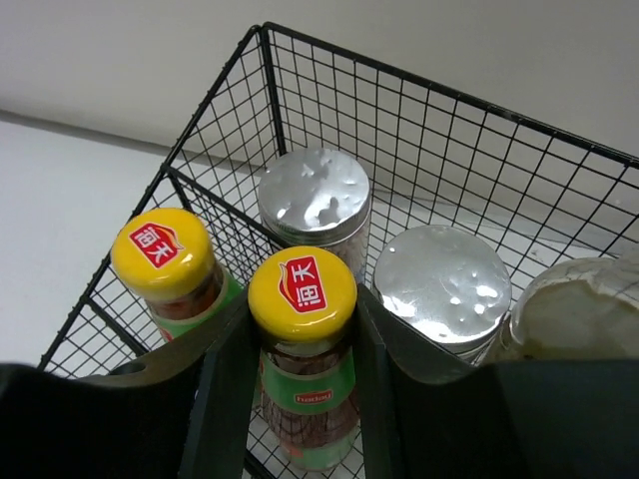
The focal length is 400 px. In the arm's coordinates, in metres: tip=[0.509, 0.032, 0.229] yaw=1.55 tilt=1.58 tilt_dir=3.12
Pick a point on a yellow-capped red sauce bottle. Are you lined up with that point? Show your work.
Yellow-capped red sauce bottle: at (302, 286)
Where the gripper would land, going straight down: (307, 293)
Error right in the picture ≈ 0.000 m
Error up in the picture ≈ -0.017 m
Picture right, in the arm's axes = (cos(yaw), sin(yaw)) = (cos(1.55), sin(1.55)) = (0.021, 1.000)
Picture up, in the arm's axes = (-sin(yaw), cos(yaw)) = (-1.000, 0.021)
Move = error right × picture right + error up × picture up = 0.000 × (0.021, 1.000) + (-0.017) × (-1.000, 0.021) = (0.017, 0.000) m
Goal = tip + move = (0.509, 0.032) + (0.017, 0.000) = (0.526, 0.032) m
Length of the move = √(0.017² + 0.000²) = 0.017 m
Lined up (within 0.02 m)? 0.017 < 0.02, so yes
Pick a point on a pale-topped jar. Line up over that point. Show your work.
Pale-topped jar: at (584, 309)
Where the gripper would land, going straight down: (307, 293)
Error right in the picture ≈ 0.090 m
Error up in the picture ≈ -0.018 m
Picture right, in the arm's axes = (cos(yaw), sin(yaw)) = (cos(1.55), sin(1.55)) = (0.021, 1.000)
Picture up, in the arm's axes = (-sin(yaw), cos(yaw)) = (-1.000, 0.021)
Move = error right × picture right + error up × picture up = 0.090 × (0.021, 1.000) + (-0.018) × (-1.000, 0.021) = (0.020, 0.090) m
Goal = tip + move = (0.509, 0.032) + (0.020, 0.090) = (0.529, 0.122) m
Length of the move = √(0.020² + 0.090²) = 0.092 m
Lined up before moving (within 0.02 m)? 0.092 ≥ 0.02, so no
